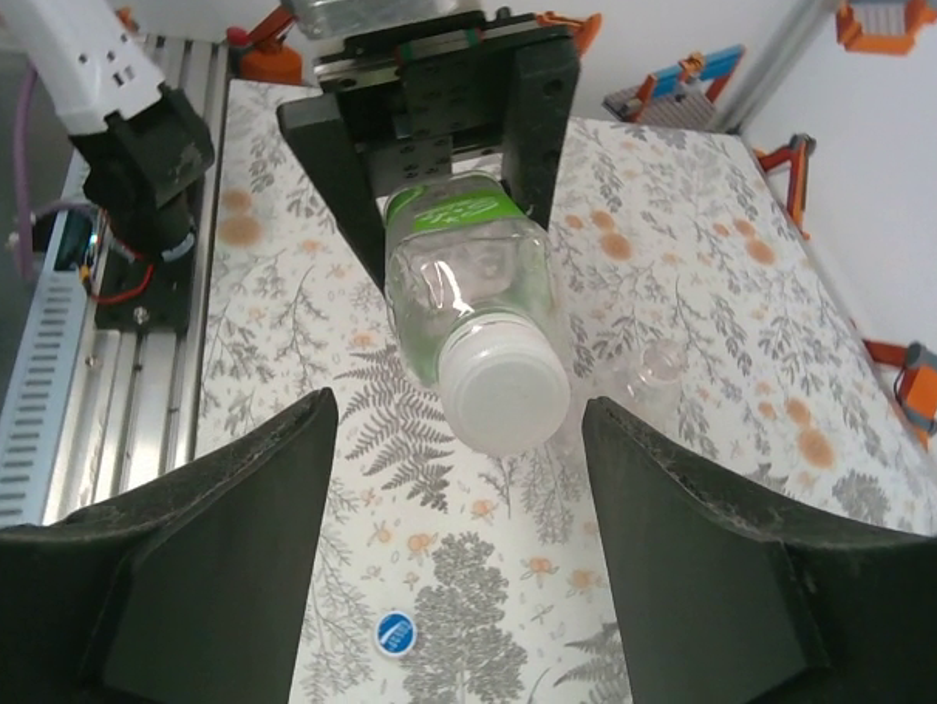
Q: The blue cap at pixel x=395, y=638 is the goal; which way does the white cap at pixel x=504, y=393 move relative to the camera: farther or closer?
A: farther
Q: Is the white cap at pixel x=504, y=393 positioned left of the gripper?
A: no
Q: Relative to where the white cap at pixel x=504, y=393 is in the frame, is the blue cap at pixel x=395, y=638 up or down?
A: down
